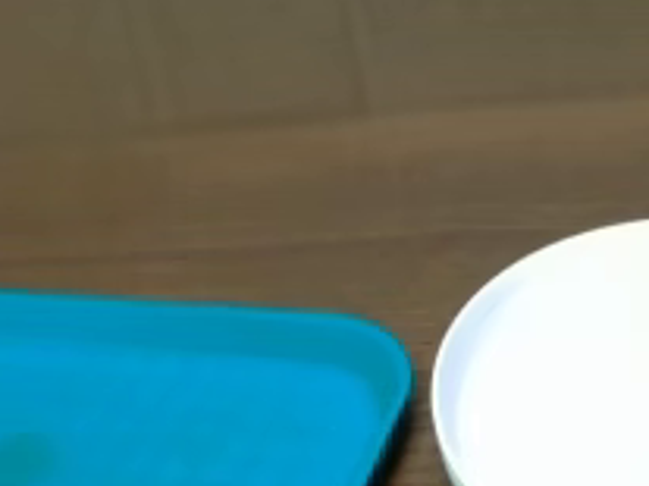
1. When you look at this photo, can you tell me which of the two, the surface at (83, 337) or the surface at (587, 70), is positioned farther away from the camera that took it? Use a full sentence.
Between the surface at (587, 70) and the surface at (83, 337), the one that lies farther from the camera is the surface at (587, 70).
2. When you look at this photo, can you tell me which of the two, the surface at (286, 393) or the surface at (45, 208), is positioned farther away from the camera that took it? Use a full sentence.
Between the surface at (45, 208) and the surface at (286, 393), the one that lies farther from the camera is the surface at (45, 208).
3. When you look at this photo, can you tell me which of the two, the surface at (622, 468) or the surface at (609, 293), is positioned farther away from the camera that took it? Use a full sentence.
Between the surface at (609, 293) and the surface at (622, 468), the one that lies farther from the camera is the surface at (609, 293).
